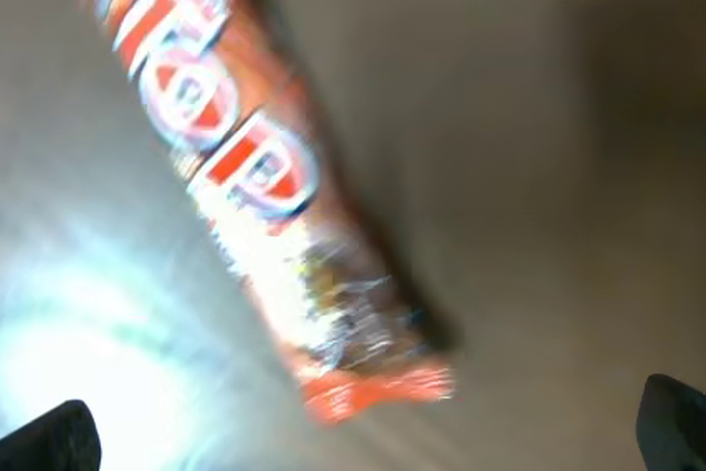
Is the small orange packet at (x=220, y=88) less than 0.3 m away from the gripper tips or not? Yep.
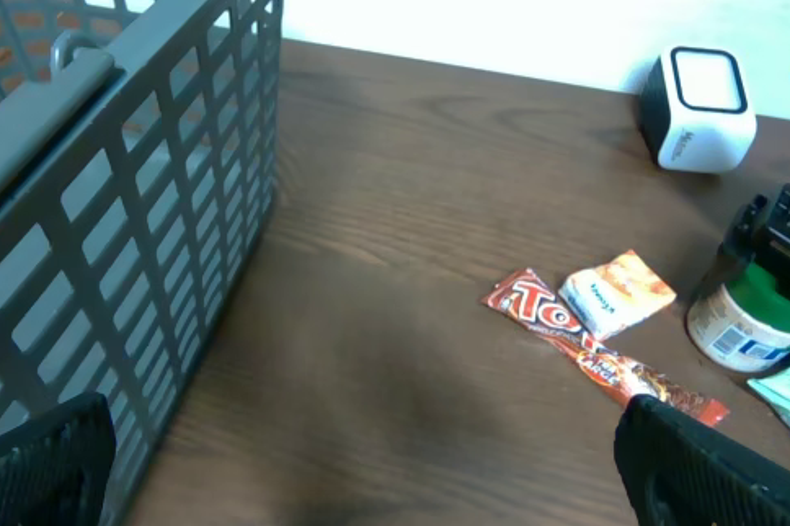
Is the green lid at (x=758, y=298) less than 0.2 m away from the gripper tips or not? Nope.
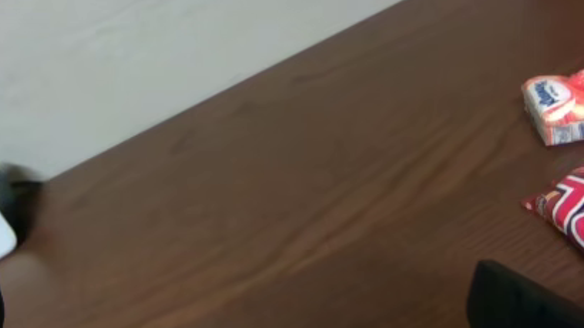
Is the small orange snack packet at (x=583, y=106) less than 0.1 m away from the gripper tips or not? Nope.
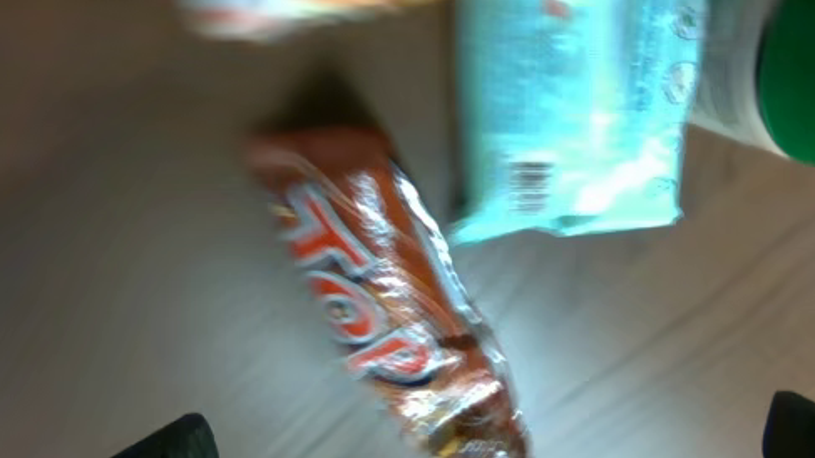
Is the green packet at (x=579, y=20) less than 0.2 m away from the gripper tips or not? Yep.
